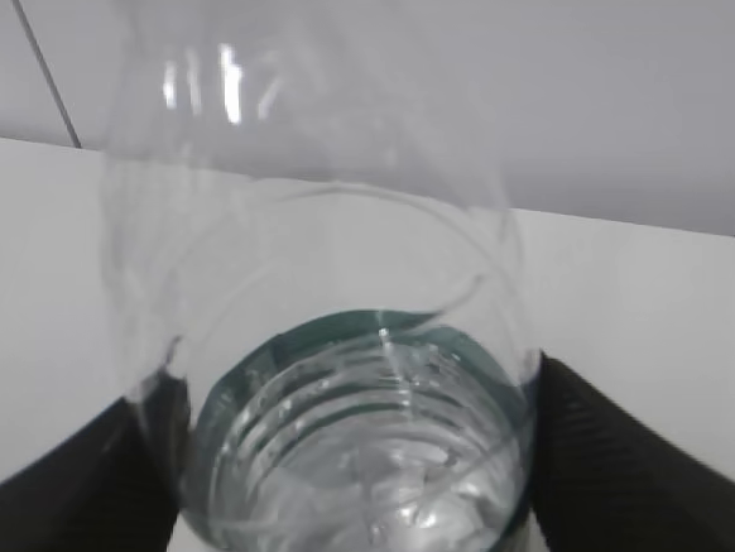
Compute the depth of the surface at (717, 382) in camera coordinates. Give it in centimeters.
Approx. 20.5 centimeters.
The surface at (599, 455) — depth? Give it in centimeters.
Approx. 8.8 centimeters.
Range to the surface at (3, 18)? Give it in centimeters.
Approx. 39.0 centimeters.
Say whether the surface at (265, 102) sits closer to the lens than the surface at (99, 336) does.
No.
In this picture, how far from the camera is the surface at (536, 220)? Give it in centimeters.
Approx. 28.8 centimeters.
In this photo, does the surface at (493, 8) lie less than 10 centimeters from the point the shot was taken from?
No.
